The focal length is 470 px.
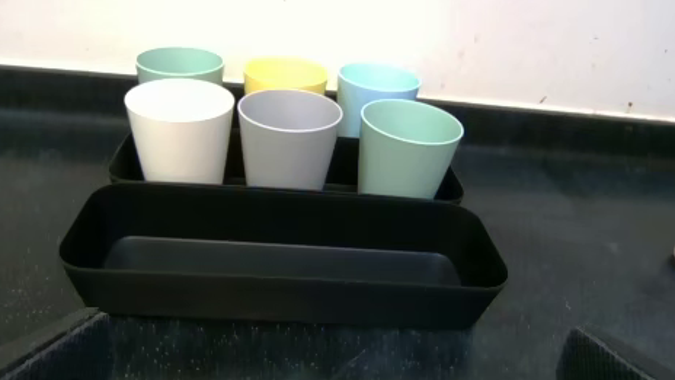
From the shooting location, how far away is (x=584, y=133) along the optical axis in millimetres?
546

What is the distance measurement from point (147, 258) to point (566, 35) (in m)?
0.451

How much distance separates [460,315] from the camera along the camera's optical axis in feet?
0.977

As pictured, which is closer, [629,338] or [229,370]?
[229,370]

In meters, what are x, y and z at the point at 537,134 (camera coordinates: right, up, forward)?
(0.222, 0.061, 0.540)

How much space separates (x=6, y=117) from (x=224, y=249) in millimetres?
308

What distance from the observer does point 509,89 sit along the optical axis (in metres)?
0.514

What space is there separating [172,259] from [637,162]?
53.6cm

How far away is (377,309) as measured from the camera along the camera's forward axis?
288 mm

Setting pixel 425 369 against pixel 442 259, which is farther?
pixel 442 259

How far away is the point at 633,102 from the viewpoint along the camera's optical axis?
0.544m

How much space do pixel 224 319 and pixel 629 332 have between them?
0.272m

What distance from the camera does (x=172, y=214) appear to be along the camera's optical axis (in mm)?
330

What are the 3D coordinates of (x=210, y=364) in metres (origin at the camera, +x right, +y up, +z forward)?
(-0.071, -0.098, 0.257)

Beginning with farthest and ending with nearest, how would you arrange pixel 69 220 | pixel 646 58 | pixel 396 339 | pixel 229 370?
pixel 646 58 → pixel 69 220 → pixel 396 339 → pixel 229 370

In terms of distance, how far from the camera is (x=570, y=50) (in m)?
0.502

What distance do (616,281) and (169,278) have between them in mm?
334

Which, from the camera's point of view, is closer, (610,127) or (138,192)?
(138,192)

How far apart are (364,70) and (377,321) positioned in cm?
27.0

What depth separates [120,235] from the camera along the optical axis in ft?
1.080

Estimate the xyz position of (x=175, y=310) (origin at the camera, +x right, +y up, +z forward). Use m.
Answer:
(-0.098, -0.073, 0.276)

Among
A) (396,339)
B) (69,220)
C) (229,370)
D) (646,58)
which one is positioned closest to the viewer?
(229,370)

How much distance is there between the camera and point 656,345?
321 millimetres
